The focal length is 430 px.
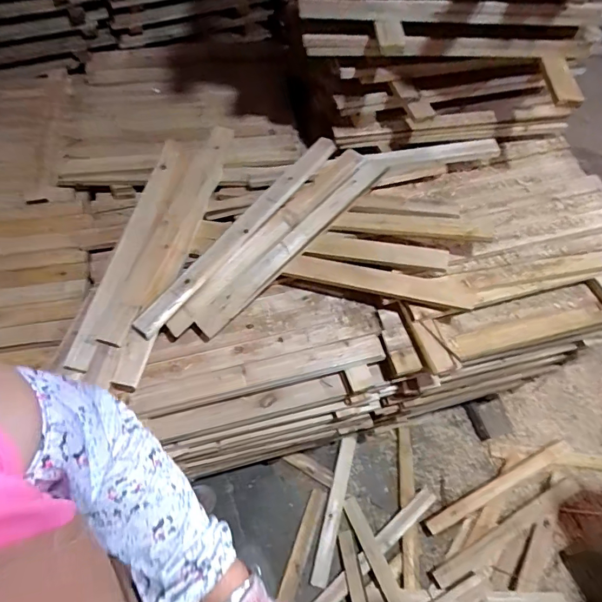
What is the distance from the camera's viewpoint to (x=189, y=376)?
29.08 inches

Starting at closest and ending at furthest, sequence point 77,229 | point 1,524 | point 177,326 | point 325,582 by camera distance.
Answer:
point 1,524 → point 177,326 → point 77,229 → point 325,582

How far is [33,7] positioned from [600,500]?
207.4 centimetres

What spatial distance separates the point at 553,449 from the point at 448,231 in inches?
35.67

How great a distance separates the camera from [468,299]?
2.437ft

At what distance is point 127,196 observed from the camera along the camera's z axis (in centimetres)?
89.5

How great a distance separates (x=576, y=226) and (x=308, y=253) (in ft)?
1.650

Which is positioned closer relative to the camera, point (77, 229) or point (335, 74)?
point (335, 74)

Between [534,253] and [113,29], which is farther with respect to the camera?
[113,29]

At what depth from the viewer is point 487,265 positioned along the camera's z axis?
2.561 feet

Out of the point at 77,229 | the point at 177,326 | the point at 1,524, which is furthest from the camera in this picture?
the point at 77,229

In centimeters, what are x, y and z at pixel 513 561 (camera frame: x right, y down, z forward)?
(54.5, 66.8, 112.0)

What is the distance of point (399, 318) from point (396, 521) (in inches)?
26.88

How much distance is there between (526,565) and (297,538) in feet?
1.928

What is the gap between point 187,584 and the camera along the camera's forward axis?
1.179ft

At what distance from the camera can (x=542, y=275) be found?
2.488ft

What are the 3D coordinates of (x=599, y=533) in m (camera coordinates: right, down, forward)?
(0.797, 0.620, 1.170)

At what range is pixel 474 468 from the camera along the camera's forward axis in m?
1.272

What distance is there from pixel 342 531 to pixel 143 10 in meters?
1.430

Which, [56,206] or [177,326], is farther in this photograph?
[56,206]

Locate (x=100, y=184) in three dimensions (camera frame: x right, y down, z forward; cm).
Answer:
(-41.3, -24.0, 88.6)

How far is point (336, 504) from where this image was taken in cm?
119.5

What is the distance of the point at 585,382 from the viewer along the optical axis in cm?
137.3
